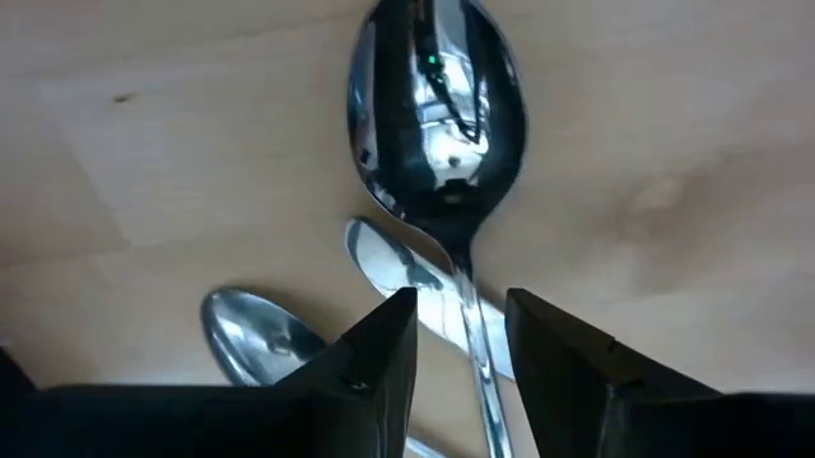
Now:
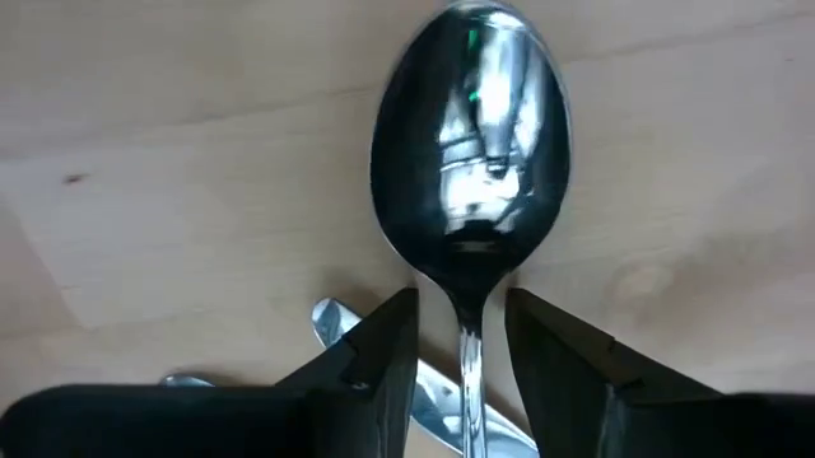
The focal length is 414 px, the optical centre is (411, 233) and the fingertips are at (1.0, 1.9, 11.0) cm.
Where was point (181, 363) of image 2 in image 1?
[225, 279]
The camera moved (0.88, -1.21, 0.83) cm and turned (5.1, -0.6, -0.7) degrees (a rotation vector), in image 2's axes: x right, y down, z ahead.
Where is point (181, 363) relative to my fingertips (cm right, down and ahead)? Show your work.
In image 1: (225, 279)
Lens distortion: small
Without the rotation = (225, 279) rotated by (-5.1, 0.6, 0.7) degrees = (227, 314)
Parallax in y = 314 - 363 = -49 px
Pixels from centre = 314 - 233 = 81 px
Depth = (focal length * move down - pixels from centre * move ahead) / parallax = (414 * (-1.21) - 81 * 0.83) / (-49) = (-500.94 - 67.23) / (-49) = -568.17 / (-49) = 11.6 cm
Right of the camera = (x - centre x) * depth / focal length = (181 - 411) * 11.6 / 414 = -6.4 cm
Down from the camera = (y - centre y) * depth / focal length = (363 - 233) * 11.6 / 414 = 3.6 cm
Offset = (right, down, depth) - fingertips = (-6.4, 3.6, 11.6) - (1.0, 1.9, 11.0) = (-7.4, 1.7, 0.6) cm
Between the fingers? no
